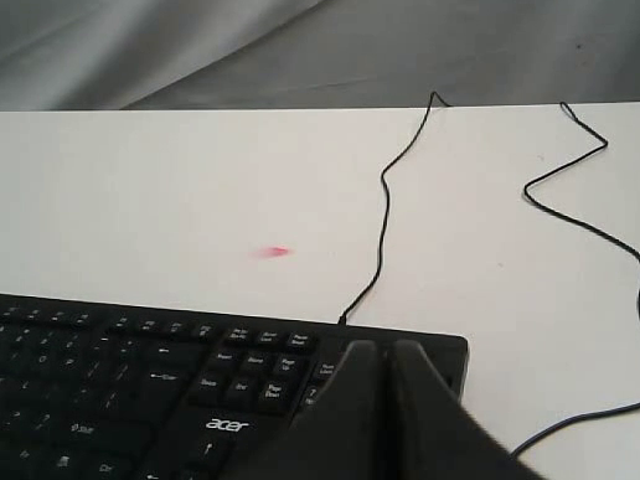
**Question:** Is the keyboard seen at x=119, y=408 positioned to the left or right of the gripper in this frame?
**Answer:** left

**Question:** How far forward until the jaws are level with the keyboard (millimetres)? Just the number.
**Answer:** 170

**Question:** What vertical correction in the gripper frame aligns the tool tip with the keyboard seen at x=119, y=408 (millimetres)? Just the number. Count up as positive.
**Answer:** -116

